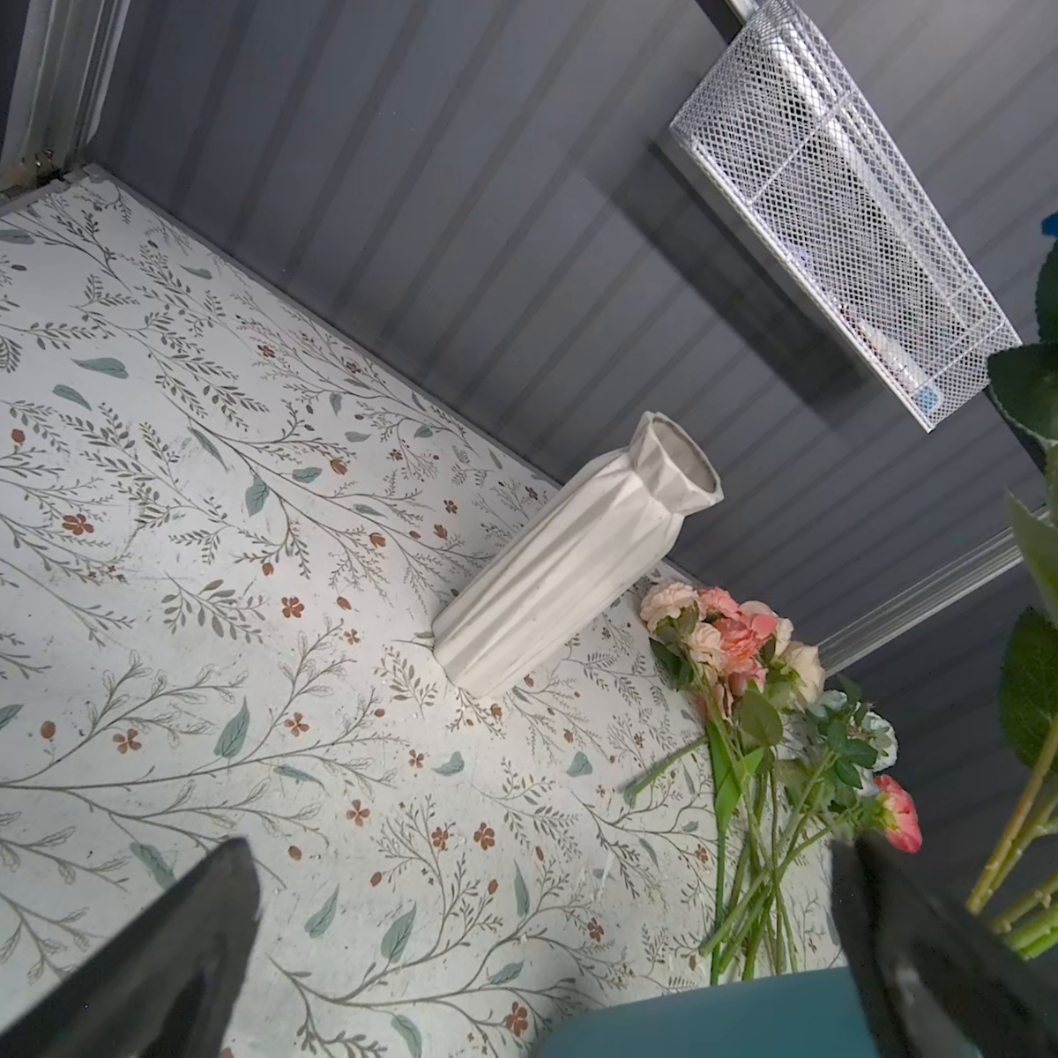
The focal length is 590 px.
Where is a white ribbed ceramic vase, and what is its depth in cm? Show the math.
Location: (573, 558)
Edges: (451, 683), (693, 441)
Size in the image = √((693 − 451)² + (683 − 441)²) = 342 px
Actual size ≈ 24.7 cm
Depth = focal length × actual size ÷ size in the image = 590 × 24.7 ÷ 342 = 42.6 cm
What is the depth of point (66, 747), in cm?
28.4
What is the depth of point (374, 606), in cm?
45.6
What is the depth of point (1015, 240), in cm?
63.1
